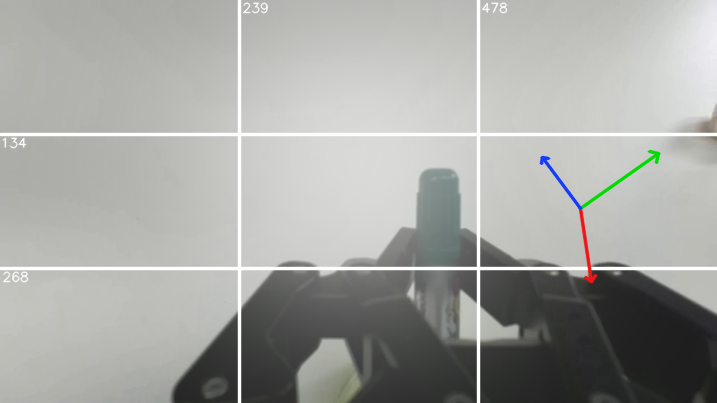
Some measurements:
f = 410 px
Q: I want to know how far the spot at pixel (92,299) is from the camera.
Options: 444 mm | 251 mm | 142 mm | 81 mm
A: 251 mm
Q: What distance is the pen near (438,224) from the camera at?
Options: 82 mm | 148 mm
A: 148 mm
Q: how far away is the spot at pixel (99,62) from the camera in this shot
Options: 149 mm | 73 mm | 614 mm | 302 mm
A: 302 mm
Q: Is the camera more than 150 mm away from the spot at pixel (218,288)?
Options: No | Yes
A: Yes
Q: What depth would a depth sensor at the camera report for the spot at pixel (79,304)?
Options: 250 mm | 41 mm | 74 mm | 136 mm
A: 250 mm
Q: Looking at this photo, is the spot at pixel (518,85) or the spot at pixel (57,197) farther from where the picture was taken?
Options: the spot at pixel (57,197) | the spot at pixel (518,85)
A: the spot at pixel (518,85)
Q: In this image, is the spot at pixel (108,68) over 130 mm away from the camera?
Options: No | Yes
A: Yes
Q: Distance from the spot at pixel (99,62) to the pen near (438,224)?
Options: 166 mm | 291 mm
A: 291 mm
